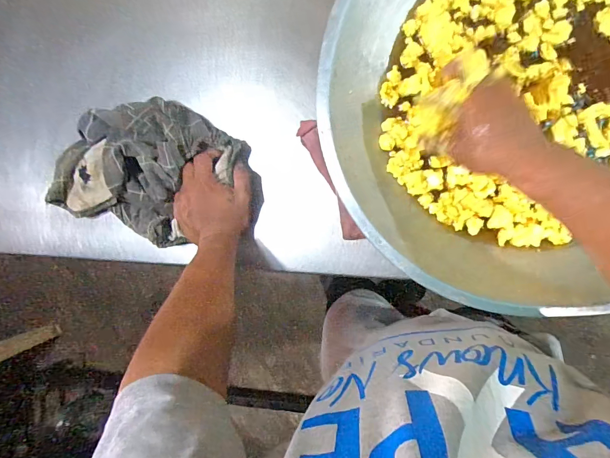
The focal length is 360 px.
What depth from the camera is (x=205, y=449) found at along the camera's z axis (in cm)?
24.7

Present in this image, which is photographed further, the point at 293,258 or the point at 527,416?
the point at 293,258

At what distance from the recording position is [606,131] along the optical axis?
1.399 feet

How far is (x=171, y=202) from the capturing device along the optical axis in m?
0.52

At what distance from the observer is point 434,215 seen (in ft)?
1.55

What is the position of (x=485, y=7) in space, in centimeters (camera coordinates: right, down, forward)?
(21.4, -26.2, 43.7)

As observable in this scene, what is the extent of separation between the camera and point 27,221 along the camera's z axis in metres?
0.61

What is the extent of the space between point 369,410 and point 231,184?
34.6cm

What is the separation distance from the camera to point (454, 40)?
444 millimetres

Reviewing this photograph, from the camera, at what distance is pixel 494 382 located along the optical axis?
27.8 cm

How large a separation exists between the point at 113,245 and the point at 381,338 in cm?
45.0

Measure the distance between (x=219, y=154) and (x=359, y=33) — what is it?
234 millimetres

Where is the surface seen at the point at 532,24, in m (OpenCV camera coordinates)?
(0.268, -0.240, 0.433)

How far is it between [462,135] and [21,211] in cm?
67.4

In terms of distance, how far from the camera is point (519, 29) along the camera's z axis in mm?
435

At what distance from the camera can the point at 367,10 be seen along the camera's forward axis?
0.41 metres

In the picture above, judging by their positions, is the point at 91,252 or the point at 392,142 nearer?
the point at 392,142

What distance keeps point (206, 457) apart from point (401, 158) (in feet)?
1.27

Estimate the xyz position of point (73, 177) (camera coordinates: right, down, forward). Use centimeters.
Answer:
(-34.0, -7.5, 53.6)

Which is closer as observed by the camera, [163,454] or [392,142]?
[163,454]

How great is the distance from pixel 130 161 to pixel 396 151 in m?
0.36

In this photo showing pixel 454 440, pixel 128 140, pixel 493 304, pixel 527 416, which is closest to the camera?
pixel 454 440

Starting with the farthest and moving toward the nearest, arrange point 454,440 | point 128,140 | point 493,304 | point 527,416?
1. point 128,140
2. point 493,304
3. point 527,416
4. point 454,440
